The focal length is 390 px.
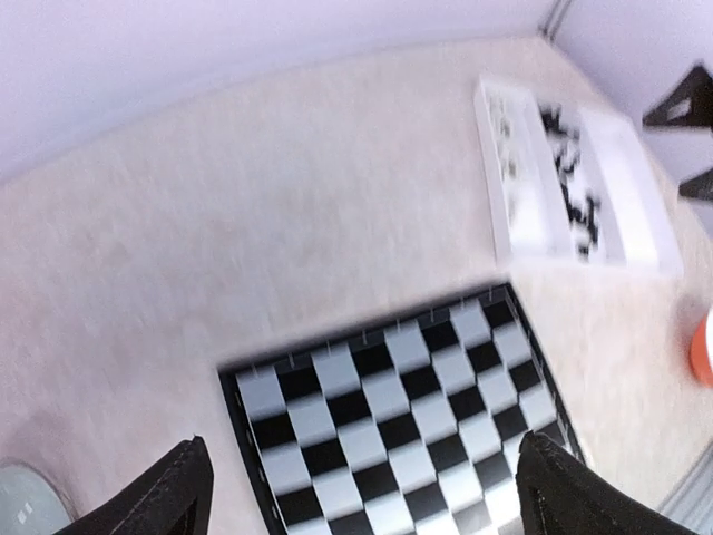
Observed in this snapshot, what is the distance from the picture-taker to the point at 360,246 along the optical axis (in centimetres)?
38.2

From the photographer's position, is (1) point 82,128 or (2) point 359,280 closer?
(2) point 359,280

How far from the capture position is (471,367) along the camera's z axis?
0.33m

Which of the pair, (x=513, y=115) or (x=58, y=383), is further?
(x=513, y=115)

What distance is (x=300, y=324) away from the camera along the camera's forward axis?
34.4 cm

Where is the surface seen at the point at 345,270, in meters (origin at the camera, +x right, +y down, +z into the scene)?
(-0.011, 0.002, 0.370)

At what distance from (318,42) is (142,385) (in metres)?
0.50

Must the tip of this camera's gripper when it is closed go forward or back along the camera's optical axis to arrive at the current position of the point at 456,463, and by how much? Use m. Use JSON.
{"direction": "forward", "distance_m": 0.196}

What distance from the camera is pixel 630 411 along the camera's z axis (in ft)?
1.10

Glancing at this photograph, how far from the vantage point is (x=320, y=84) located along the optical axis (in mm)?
477

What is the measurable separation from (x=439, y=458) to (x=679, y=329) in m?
0.36

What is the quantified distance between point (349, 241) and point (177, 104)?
11.74 inches

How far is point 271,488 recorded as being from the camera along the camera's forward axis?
270mm

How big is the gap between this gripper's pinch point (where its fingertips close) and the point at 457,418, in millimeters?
239

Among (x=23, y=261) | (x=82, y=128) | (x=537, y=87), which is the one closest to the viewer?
(x=23, y=261)

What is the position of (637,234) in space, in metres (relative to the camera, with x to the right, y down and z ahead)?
(0.375, -0.045, 0.434)

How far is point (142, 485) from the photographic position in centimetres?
6.8

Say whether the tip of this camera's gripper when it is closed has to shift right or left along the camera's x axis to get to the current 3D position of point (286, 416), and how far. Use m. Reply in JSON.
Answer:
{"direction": "left", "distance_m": 0.058}

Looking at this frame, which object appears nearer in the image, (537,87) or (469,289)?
(469,289)

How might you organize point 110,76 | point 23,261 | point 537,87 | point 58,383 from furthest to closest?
1. point 537,87
2. point 110,76
3. point 23,261
4. point 58,383

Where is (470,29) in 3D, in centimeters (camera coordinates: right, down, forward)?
(20.4, -43.1, 60.3)

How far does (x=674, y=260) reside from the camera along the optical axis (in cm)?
39.2

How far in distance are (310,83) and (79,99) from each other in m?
0.31

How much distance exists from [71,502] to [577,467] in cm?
39.4

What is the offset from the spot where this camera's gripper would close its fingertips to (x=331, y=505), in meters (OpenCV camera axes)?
(-0.022, 0.134, 0.174)

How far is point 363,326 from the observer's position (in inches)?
13.14

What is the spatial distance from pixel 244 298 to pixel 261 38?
35.9 cm
